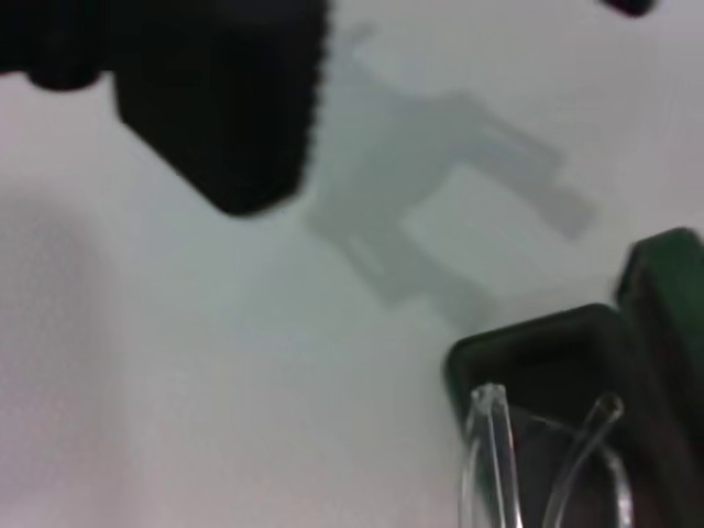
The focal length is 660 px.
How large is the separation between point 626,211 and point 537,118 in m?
0.055

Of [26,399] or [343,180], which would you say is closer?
[26,399]

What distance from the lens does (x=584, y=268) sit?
262mm

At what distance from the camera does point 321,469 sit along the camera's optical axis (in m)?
0.229

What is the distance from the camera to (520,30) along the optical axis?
30.8 cm

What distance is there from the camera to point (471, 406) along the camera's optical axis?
230 mm

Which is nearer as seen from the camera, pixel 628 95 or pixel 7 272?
pixel 7 272

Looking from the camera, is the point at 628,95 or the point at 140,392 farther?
the point at 628,95

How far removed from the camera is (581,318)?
0.240m

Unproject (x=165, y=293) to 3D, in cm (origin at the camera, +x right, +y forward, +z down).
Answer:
(-7.3, 25.2, 1.0)

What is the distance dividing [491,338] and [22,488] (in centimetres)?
16.7

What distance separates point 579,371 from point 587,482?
0.037m

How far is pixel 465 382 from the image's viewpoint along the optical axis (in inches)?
9.15

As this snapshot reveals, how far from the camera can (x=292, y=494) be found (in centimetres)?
22.6

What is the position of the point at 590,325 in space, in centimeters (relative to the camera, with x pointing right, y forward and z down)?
(8.2, 23.9, 2.1)

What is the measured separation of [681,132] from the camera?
289mm

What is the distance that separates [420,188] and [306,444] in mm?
112

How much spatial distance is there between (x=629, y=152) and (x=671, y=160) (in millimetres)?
18

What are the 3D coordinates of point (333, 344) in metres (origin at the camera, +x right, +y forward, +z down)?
(-0.009, 0.247, 0.029)

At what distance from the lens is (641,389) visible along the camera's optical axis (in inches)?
8.92

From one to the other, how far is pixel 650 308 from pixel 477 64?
0.152 m
